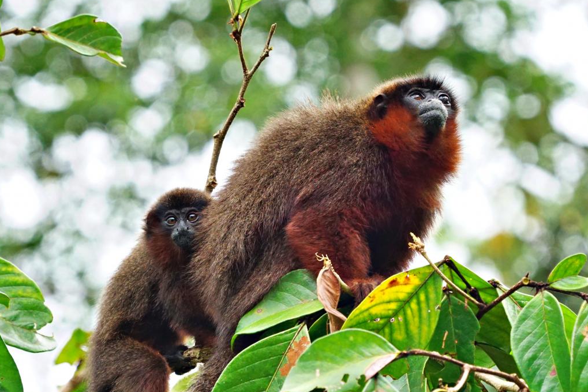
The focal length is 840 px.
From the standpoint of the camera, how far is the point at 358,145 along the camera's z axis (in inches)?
133

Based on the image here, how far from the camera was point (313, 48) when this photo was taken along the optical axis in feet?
44.9

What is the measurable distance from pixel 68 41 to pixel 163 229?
1.88 meters

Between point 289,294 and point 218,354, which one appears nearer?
point 289,294

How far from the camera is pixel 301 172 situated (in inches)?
126

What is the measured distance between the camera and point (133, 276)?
4254mm

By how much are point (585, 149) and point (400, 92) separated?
10.5 metres

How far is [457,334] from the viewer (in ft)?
6.72

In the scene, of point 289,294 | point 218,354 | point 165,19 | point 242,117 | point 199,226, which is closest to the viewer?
point 289,294

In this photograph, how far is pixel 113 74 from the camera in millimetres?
13632

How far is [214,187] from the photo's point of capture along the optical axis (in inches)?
151

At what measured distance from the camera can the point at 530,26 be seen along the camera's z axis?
13486mm

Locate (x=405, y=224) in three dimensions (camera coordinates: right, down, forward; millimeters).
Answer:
(463, 120, 3498)

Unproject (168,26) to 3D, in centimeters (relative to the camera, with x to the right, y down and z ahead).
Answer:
(-202, -273, 1373)

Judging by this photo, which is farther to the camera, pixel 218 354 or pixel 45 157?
pixel 45 157

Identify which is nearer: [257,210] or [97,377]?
[257,210]

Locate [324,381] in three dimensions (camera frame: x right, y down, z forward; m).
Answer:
(0.06, 0.34, 1.51)

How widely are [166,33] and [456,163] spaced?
1055 centimetres

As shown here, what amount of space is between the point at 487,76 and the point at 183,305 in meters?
10.8

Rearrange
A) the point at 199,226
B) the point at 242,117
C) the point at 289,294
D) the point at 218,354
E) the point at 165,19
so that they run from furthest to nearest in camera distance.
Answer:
the point at 165,19 → the point at 242,117 → the point at 199,226 → the point at 218,354 → the point at 289,294

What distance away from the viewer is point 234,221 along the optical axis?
317cm

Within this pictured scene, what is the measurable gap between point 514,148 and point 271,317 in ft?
38.0

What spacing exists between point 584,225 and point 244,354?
10646 millimetres
